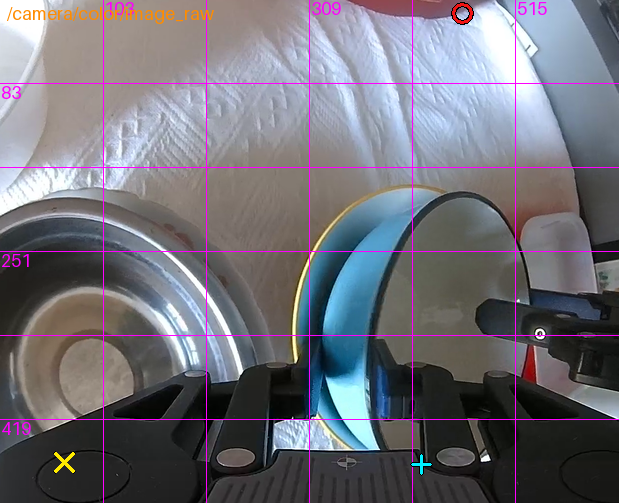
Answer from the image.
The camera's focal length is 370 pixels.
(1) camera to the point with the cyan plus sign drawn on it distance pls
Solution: It's 5.8 centimeters away.
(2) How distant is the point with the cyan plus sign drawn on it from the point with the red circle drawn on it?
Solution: About 45.1 centimeters, straight-line.
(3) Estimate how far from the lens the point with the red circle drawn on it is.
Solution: Estimated at 34.2 centimeters.
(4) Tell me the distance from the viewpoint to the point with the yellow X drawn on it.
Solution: It's about 5.0 centimeters away.
